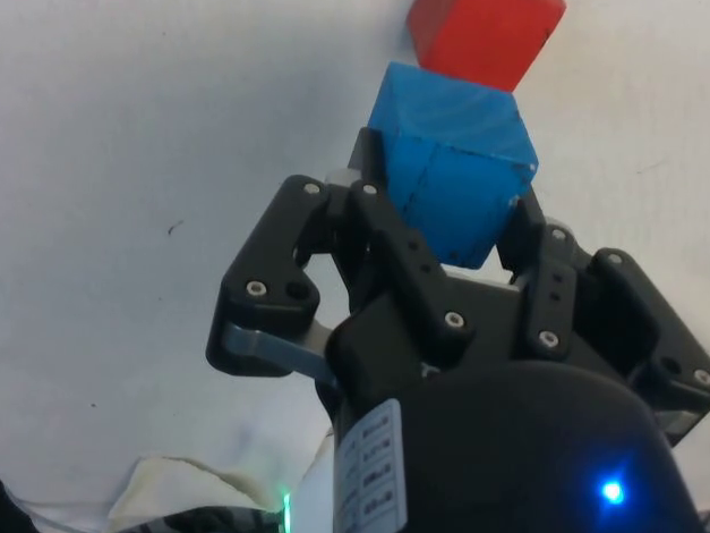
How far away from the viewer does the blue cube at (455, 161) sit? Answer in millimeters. 214
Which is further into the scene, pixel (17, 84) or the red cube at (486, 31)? pixel (17, 84)
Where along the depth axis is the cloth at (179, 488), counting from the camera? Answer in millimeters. 645
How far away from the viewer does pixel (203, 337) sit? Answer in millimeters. 512
